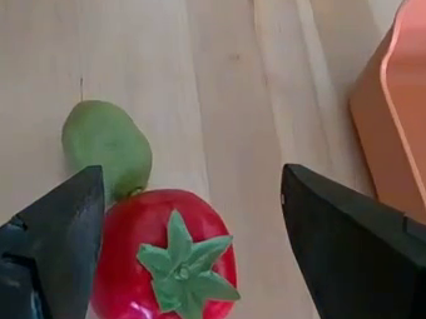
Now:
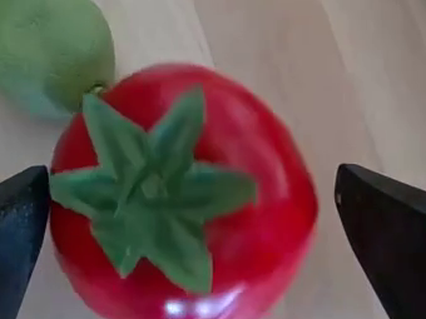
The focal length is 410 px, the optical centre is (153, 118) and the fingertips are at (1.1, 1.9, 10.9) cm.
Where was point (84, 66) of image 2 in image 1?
[134, 178]
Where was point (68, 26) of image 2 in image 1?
[131, 153]
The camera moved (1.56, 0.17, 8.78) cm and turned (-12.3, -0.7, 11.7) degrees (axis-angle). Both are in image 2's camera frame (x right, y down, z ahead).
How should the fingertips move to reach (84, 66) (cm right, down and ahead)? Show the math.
In image 1: (134, 178)
Lens distortion: small
Corrected for the turn = (134, 178) rotated by (12.3, 0.7, -11.7) degrees = (143, 92)
Shift in x = 143 - 84 = 59 px
Pixels from centre = 143 - 153 = -10 px
Depth = (focal length · move right - pixels from centre · move ahead) / shift = (410 · 1.56 - (-10) · 8.78) / 59 = (639.6 - (-87.8)) / 59 = 727.4 / 59 = 12.3 cm
Right of the camera = (x - centre x) · depth / focal length = (84 - 153) · 12.3 / 410 = -2.1 cm
Down from the camera = (y - centre y) · depth / focal length = (66 - 118) · 12.3 / 410 = -1.6 cm
From the fingertips = (right, down, depth) - fingertips = (-2.1, -1.6, 12.3) - (1.1, 1.9, 10.9) = (-3.2, -3.5, 1.4) cm
Would closing now pinch that exact spot? no
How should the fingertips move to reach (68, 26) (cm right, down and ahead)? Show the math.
In image 1: (131, 153)
Lens distortion: small
Corrected for the turn = (131, 153) rotated by (12.3, 0.7, -11.7) degrees = (135, 68)
Shift in x = 135 - 68 = 67 px
Pixels from centre = 135 - 153 = -18 px
Depth = (focal length · move right - pixels from centre · move ahead) / shift = (410 · 1.56 - (-18) · 8.78) / 67 = (639.6 - (-158.04)) / 67 = 797.64 / 67 = 11.9 cm
Right of the camera = (x - centre x) · depth / focal length = (68 - 153) · 11.9 / 410 = -2.5 cm
Down from the camera = (y - centre y) · depth / focal length = (26 - 118) · 11.9 / 410 = -2.7 cm
From the fingertips = (right, down, depth) - fingertips = (-2.5, -2.7, 11.9) - (1.1, 1.9, 10.9) = (-3.6, -4.6, 1.0) cm
Would closing now pinch that exact spot? no
